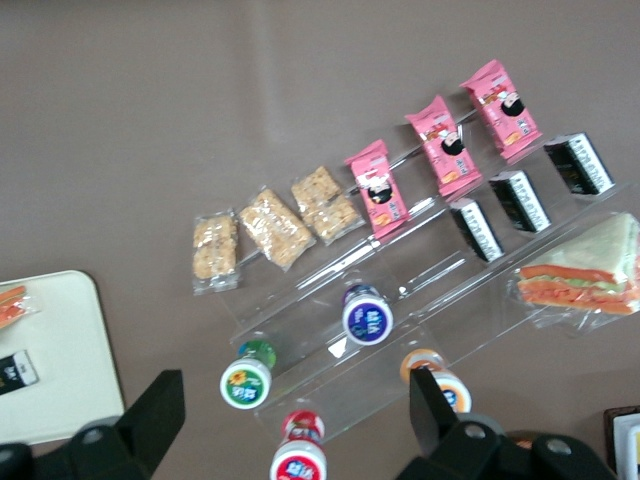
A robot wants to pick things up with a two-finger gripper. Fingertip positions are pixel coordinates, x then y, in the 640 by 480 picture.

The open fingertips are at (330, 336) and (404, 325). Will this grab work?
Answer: Yes

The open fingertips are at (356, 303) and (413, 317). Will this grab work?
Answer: No

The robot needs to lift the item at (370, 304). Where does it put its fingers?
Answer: [[335, 323], [395, 304]]

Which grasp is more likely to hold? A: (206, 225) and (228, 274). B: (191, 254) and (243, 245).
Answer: B

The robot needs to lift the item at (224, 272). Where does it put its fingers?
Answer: [[190, 255], [244, 249]]

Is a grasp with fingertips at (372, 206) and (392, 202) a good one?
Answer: No

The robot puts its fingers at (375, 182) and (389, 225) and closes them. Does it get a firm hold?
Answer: No

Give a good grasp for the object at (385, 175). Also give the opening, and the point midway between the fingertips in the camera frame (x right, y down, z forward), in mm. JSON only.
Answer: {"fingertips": [[356, 206], [401, 187]], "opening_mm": 68, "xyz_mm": [78, -62, 549]}

